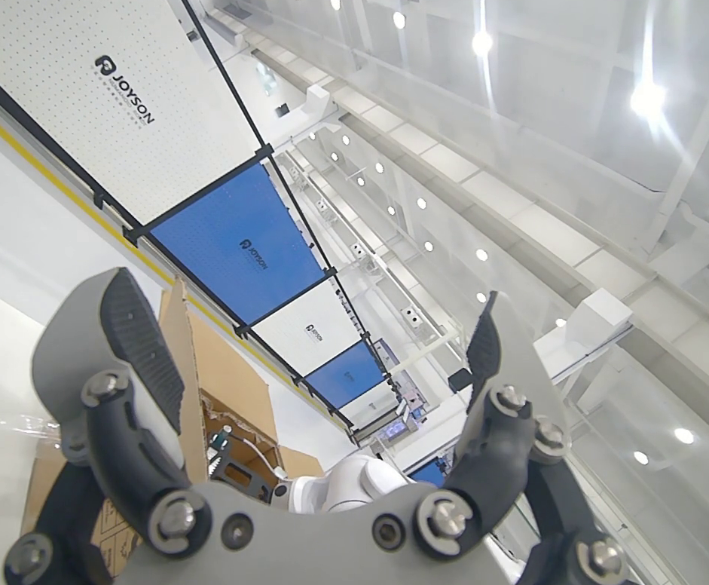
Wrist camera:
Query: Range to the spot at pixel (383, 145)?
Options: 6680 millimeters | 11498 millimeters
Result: 11498 millimeters
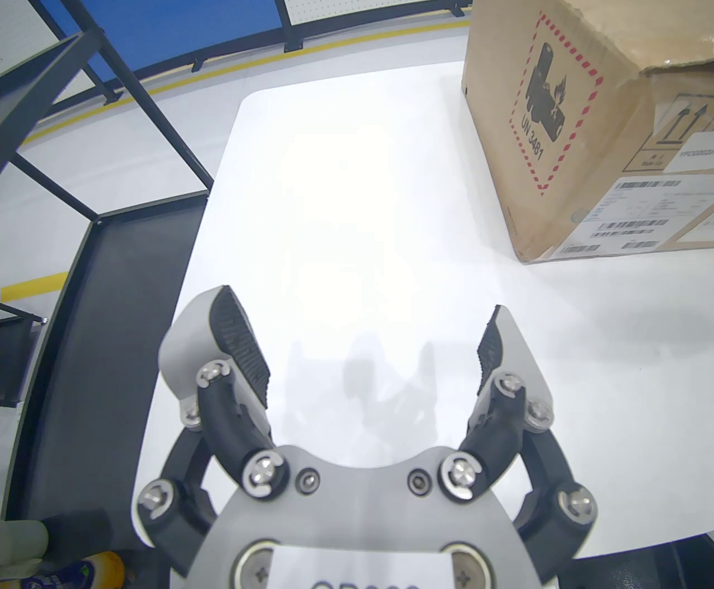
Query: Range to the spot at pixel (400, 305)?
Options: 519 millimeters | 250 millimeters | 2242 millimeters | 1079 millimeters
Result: 250 millimeters
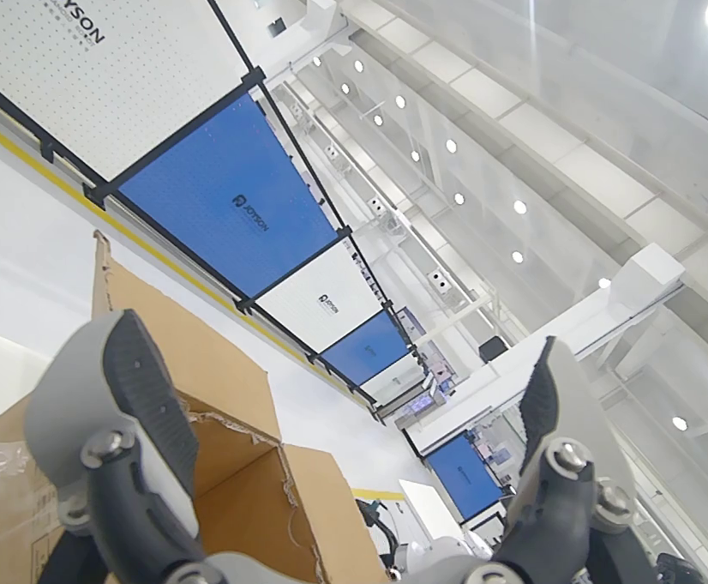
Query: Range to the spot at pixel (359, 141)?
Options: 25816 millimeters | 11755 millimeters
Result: 11755 millimeters
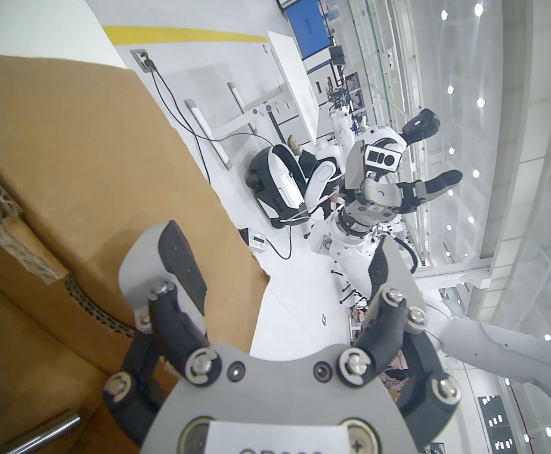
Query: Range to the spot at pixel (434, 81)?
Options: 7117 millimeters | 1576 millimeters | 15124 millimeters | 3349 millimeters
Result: 7117 millimeters
